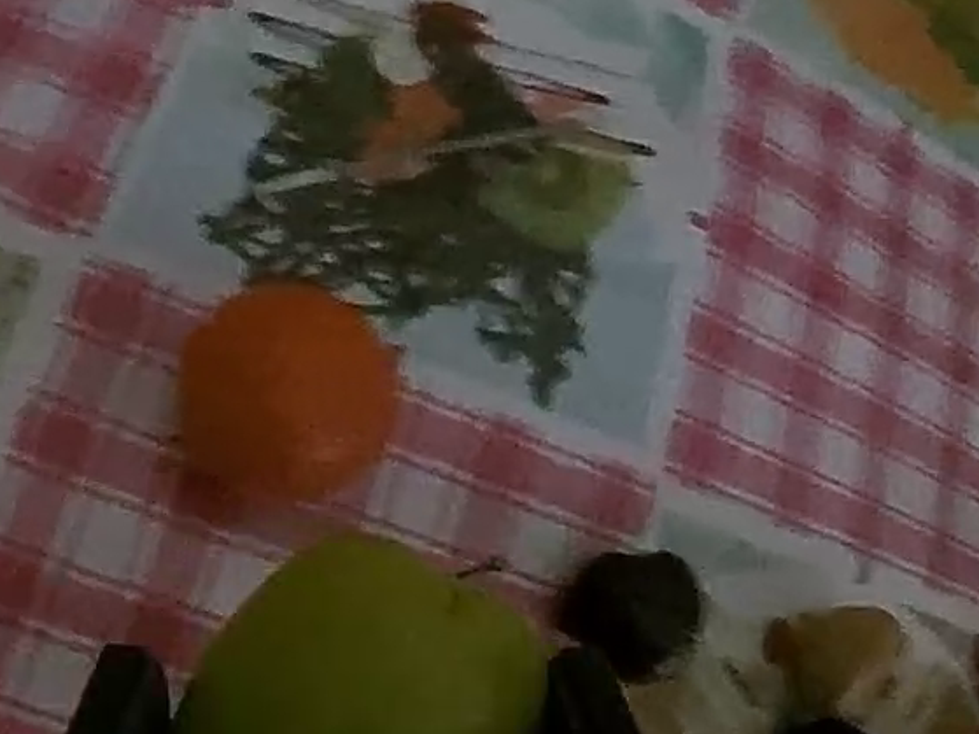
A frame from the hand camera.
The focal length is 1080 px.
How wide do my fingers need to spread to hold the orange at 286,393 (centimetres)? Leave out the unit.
3.7
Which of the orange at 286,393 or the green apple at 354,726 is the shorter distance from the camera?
green apple
